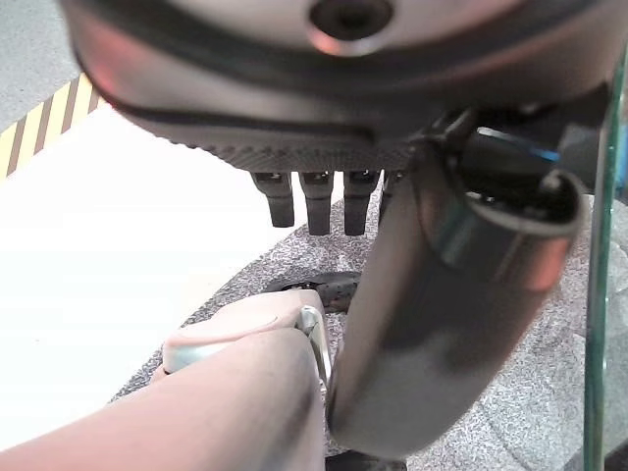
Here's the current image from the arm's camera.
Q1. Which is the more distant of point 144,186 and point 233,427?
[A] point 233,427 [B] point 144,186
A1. B

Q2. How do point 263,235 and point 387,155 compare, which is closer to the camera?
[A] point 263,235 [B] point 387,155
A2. B

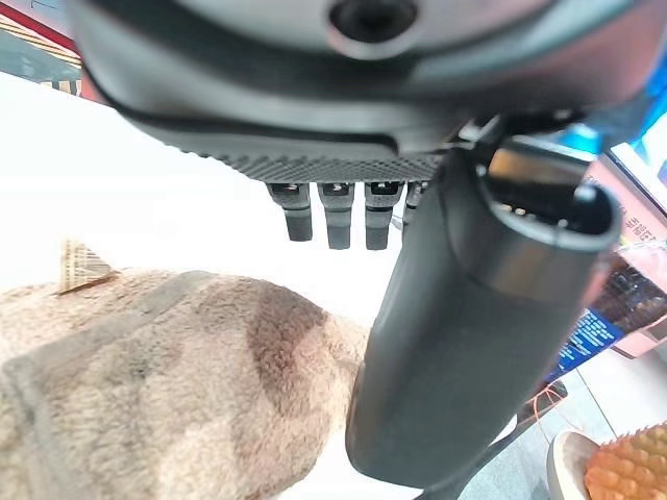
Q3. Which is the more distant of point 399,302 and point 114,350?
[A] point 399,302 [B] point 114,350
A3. B

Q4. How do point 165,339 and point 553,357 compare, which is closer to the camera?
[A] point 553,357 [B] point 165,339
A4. A

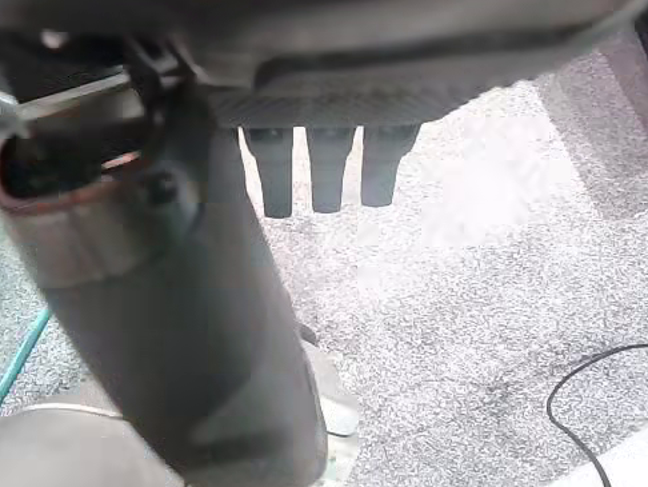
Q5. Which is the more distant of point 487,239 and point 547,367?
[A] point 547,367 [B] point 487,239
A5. B

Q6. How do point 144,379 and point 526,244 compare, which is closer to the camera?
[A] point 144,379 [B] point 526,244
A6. A

